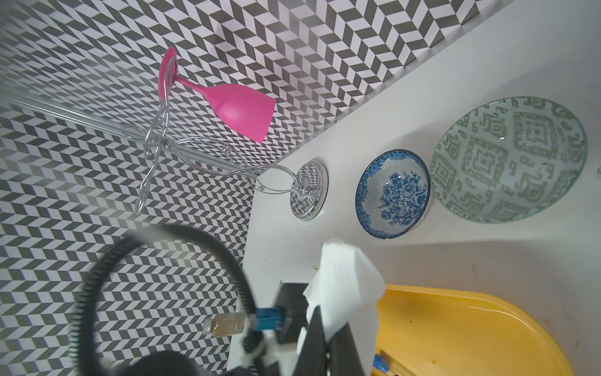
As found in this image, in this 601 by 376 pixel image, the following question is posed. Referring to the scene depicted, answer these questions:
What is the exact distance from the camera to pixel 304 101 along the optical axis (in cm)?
49.4

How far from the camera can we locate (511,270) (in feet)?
0.699

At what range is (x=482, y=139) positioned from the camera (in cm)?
24.0

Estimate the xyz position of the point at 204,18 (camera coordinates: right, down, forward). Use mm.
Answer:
(-184, -274, 346)

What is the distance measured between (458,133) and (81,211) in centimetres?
89.7

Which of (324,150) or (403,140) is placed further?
(324,150)

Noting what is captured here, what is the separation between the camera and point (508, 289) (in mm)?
211

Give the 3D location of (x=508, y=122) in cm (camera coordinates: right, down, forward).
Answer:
(19.7, -7.1, 21.4)

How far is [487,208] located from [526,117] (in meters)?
0.090

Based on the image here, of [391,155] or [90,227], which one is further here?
[90,227]

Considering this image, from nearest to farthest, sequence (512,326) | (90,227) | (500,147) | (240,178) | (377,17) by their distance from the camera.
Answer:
(512,326)
(500,147)
(377,17)
(90,227)
(240,178)

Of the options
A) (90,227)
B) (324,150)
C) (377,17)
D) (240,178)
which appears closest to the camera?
(377,17)

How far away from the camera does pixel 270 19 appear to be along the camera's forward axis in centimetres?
33.9

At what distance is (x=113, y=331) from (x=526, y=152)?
1.009 meters

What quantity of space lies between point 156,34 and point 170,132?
1.147 ft

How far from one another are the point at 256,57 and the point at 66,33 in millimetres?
341

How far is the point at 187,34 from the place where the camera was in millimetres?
371

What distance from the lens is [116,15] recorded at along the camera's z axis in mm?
350

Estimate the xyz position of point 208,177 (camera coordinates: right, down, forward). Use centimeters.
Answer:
(-41.6, -6.8, 81.4)

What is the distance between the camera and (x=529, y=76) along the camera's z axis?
0.793ft

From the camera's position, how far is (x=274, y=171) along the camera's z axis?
745 mm

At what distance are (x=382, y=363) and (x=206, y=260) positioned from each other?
738 millimetres

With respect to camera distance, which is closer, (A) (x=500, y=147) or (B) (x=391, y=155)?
(A) (x=500, y=147)
